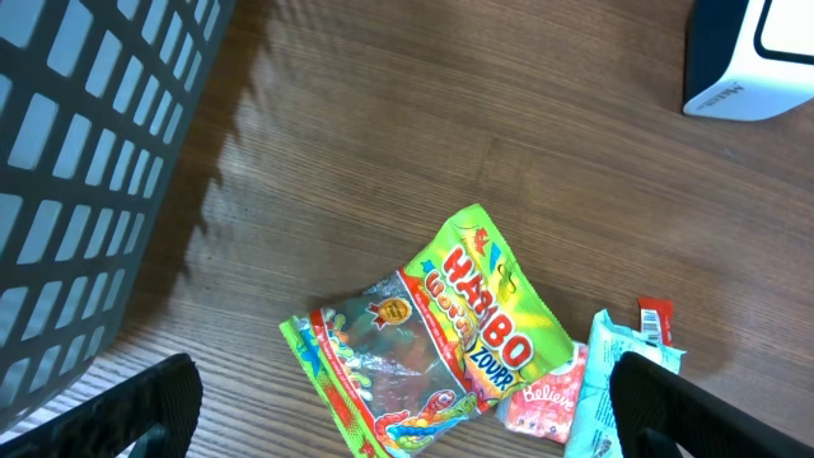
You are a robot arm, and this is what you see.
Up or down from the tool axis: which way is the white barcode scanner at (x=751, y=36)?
up
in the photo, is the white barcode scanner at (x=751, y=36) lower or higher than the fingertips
higher
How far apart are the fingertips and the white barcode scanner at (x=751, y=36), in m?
0.369 m
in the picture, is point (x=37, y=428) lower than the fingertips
yes
